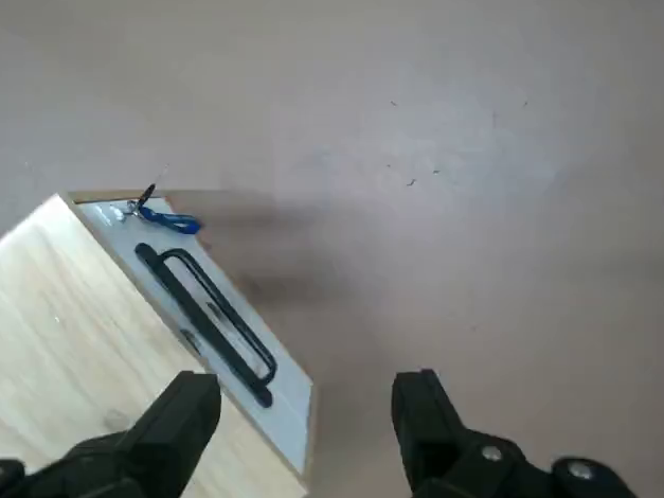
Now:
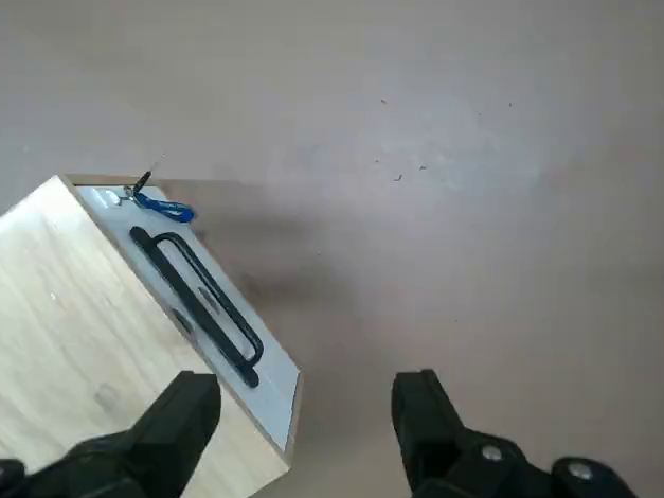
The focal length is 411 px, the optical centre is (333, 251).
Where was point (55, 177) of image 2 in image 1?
[56, 195]
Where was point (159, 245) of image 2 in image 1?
[166, 262]
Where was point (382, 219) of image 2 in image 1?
[394, 226]
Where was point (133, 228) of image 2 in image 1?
[139, 245]
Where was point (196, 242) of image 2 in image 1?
[203, 254]
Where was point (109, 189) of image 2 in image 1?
[113, 204]
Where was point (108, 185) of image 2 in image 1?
[111, 201]
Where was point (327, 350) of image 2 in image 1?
[341, 361]
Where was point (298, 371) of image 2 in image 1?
[311, 384]
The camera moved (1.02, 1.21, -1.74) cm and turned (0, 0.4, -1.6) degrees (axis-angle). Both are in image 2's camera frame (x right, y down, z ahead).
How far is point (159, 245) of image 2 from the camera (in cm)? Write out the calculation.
In image 1: (166, 262)
Lens distortion: small
With the camera's turn undone = (166, 262) rotated by (0, -0.4, 1.6) degrees = (162, 257)
Disparity in y = 257 - 245 = 12 px
Pixels from centre = 257 - 251 = 6 px
Depth = (focal length · move down - pixels from centre · move ahead) / disparity = (411 · 1.21 - 6 · (-1.74)) / 12 = (497.31 - (-10.44)) / 12 = 507.75 / 12 = 42.3 cm
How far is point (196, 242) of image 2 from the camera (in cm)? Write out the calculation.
In image 1: (203, 254)
Lens distortion: small
With the camera's turn undone = (203, 254) rotated by (0, -0.4, 1.6) degrees = (200, 250)
Disparity in y = 250 - 242 = 8 px, too small to triangulate
Depth by eye ≈ 54.8 cm
